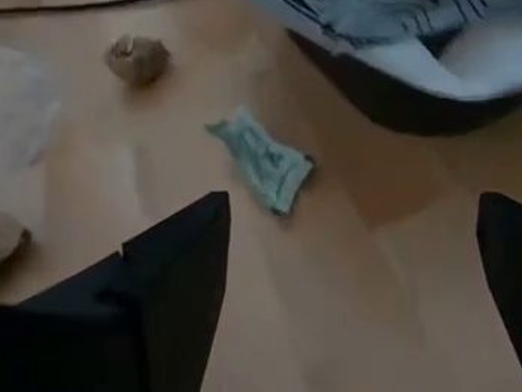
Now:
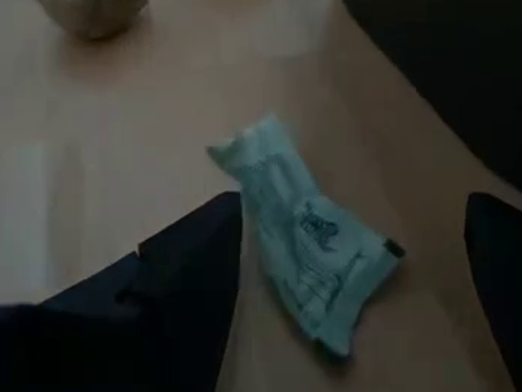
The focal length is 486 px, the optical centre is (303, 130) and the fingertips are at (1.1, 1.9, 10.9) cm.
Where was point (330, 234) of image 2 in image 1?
[279, 159]
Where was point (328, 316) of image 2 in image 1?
[278, 196]
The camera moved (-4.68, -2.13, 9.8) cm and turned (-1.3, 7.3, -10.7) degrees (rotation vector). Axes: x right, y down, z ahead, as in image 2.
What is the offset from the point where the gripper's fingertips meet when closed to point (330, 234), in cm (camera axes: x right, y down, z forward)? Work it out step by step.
In image 1: (279, 159)
Lens distortion: small
Without the rotation = (279, 159) rotated by (1.3, -7.3, 10.7) degrees = (213, 137)
Disparity in x = 213 - 330 = -117 px
Pixels from centre = 213 - 303 = -90 px
Depth = (focal length * move right - pixels from centre * move ahead) / disparity = (486 * (-4.68) - (-90) * 9.8) / (-117) = (-2274.48 - (-882)) / (-117) = -1392.48 / (-117) = 11.9 cm
Right of the camera = (x - centre x) * depth / focal length = (330 - 303) * 11.9 / 486 = 0.7 cm
Down from the camera = (y - centre y) * depth / focal length = (234 - 130) * 11.9 / 486 = 2.5 cm
From the fingertips = (right, down, depth) - fingertips = (0.7, 2.5, 11.9) - (1.1, 1.9, 10.9) = (-0.4, 0.6, 1.0) cm
Would the fingertips close on that exact spot? maybe
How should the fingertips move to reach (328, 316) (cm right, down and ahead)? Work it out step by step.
In image 1: (278, 196)
Lens distortion: small
Without the rotation = (278, 196) rotated by (1.3, -7.3, 10.7) degrees = (205, 174)
Disparity in y = 174 - 316 = -142 px
Pixels from centre = 174 - 130 = 44 px
Depth = (focal length * move down - pixels from centre * move ahead) / disparity = (486 * (-2.13) - 44 * 9.8) / (-142) = (-1035.18 - 431.2) / (-142) = -1466.38 / (-142) = 10.3 cm
Right of the camera = (x - centre x) * depth / focal length = (328 - 303) * 10.3 / 486 = 0.5 cm
Down from the camera = (y - centre y) * depth / focal length = (316 - 130) * 10.3 / 486 = 3.9 cm
From the fingertips = (right, down, depth) - fingertips = (0.5, 3.9, 10.3) - (1.1, 1.9, 10.9) = (-0.6, 2.0, -0.6) cm
Would the fingertips close on that exact spot? no
